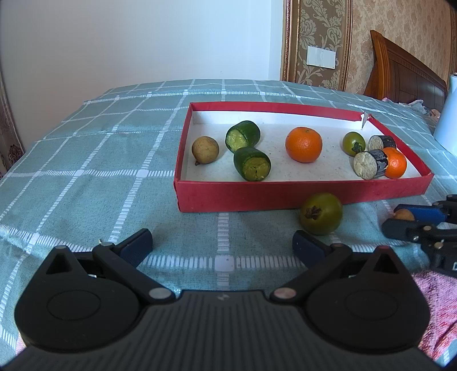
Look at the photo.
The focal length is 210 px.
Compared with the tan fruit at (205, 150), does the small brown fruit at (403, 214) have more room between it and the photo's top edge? Yes
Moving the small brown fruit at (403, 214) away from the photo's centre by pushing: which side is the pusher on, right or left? Left
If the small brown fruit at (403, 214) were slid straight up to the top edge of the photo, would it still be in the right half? Yes
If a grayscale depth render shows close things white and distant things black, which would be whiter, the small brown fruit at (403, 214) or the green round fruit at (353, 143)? The small brown fruit
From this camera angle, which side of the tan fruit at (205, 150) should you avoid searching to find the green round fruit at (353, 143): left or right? Left
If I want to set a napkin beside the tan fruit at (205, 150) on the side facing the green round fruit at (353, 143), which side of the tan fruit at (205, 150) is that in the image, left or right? Right
